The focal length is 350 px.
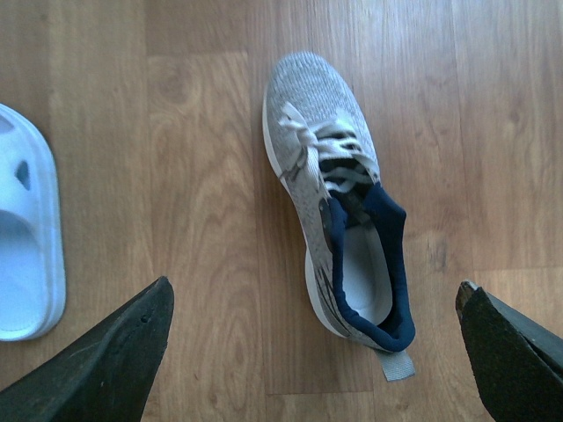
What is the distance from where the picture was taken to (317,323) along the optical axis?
353 mm

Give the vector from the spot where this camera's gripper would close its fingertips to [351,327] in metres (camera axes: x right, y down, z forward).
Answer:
(0.041, 0.058, 0.145)

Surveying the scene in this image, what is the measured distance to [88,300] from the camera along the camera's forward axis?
352 mm

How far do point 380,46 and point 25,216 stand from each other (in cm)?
38.1

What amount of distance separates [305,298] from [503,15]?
35.9 centimetres

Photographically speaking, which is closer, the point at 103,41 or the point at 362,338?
the point at 362,338

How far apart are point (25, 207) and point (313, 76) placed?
0.284 meters

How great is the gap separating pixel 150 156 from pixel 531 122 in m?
0.393

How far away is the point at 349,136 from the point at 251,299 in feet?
0.608

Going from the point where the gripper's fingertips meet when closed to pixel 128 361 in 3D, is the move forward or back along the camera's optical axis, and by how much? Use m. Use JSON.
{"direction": "back", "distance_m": 0.026}

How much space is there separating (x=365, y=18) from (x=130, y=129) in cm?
26.9

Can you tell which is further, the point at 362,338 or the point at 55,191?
the point at 55,191

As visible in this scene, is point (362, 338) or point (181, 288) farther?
point (181, 288)

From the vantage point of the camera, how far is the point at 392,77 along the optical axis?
0.361 metres

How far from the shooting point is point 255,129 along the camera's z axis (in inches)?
14.09

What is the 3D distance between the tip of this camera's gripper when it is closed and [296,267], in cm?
25.5

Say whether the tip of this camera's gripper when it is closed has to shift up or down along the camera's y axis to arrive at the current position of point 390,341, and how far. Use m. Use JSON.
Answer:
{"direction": "down", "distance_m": 0.061}

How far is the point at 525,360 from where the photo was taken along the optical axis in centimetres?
7.4

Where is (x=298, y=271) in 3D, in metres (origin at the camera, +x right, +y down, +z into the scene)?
(0.018, 0.056, 0.354)

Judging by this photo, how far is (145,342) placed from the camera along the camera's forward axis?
8.2cm

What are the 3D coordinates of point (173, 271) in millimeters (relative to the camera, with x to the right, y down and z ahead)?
(-108, 56, 354)

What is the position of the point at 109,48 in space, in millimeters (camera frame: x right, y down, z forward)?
(-177, -172, 359)

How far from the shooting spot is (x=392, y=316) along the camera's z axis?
0.264 m

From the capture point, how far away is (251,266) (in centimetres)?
35.5

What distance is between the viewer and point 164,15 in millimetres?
360
